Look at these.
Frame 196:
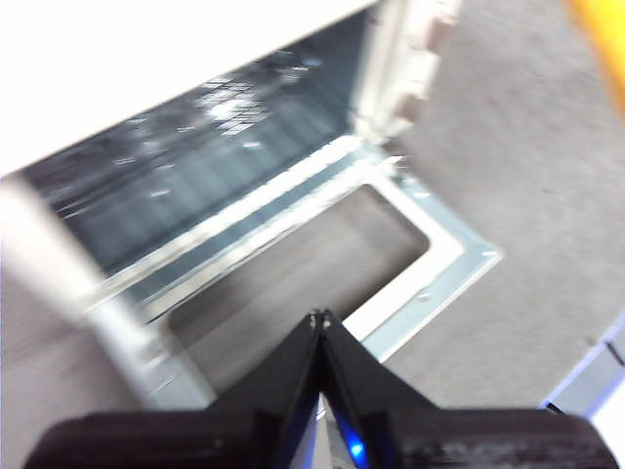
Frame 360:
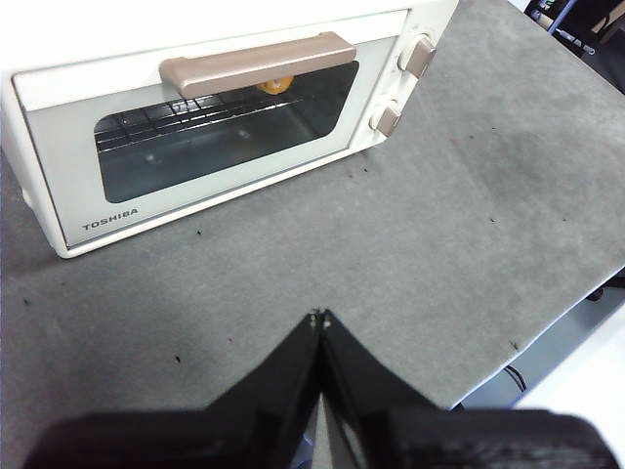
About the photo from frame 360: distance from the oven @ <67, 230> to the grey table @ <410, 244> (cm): 32.2
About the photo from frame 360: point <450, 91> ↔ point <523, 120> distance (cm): 12.3
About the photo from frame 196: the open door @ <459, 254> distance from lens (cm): 38.6
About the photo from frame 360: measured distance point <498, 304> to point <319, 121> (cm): 26.7
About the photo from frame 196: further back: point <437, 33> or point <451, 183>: point <451, 183>
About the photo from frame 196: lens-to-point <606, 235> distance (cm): 45.5
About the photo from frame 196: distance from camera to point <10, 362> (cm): 34.5
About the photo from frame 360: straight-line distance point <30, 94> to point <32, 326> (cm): 18.8
